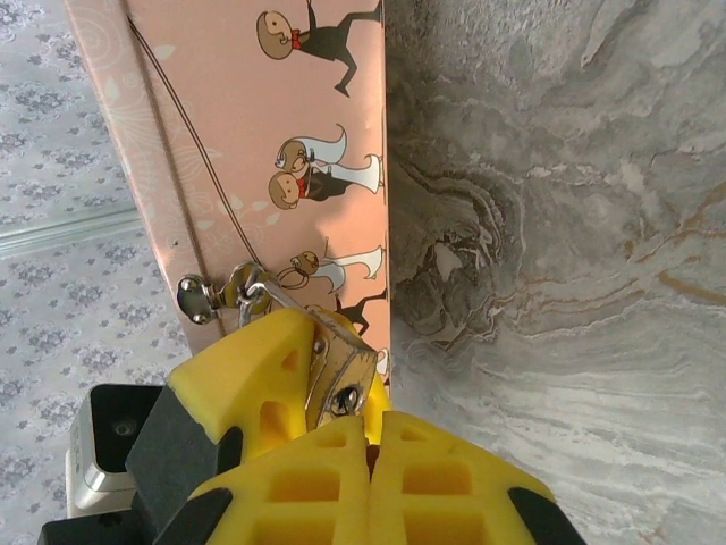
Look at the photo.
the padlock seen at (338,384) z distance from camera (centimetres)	11.1
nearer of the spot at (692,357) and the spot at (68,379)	spot at (692,357)
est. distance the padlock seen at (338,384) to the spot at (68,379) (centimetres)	72.4
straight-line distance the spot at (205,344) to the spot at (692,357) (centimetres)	15.5
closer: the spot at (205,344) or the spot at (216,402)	spot at (216,402)
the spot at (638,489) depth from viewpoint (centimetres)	14.3
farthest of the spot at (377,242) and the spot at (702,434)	spot at (377,242)
